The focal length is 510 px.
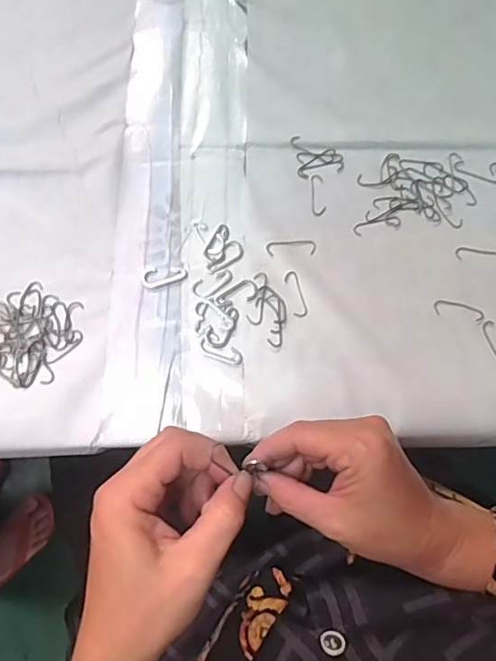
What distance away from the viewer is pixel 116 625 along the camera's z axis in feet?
0.77

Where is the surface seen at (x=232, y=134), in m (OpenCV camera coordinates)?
(-0.014, -0.177, 0.452)

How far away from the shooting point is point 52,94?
1.496ft

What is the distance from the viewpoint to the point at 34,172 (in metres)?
0.43

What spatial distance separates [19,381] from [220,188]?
0.23 m

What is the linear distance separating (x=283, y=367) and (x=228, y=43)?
12.69 inches

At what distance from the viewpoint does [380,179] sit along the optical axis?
17.56 inches

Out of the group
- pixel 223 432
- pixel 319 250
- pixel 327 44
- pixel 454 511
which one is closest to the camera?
pixel 454 511

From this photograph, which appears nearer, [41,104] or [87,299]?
[87,299]

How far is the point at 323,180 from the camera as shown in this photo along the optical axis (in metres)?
0.44

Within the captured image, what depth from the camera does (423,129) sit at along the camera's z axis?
1.488 feet

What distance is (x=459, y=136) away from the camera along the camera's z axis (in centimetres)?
45.7

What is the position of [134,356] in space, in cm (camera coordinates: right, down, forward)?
(-8.8, 2.0, 39.8)

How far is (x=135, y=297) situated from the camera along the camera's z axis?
40.8 centimetres

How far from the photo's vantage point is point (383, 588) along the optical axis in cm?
29.3

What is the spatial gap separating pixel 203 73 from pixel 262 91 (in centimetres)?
5.8

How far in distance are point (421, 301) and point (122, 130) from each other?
30.1 cm

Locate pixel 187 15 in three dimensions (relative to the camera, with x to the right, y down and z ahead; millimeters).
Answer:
(-59, -310, 487)

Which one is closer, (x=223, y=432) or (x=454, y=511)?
(x=454, y=511)

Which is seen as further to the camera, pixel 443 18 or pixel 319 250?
pixel 443 18

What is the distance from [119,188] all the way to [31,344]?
0.491 ft

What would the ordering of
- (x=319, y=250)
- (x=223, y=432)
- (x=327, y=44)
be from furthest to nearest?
(x=327, y=44) > (x=319, y=250) > (x=223, y=432)

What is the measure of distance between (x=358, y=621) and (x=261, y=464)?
99 millimetres
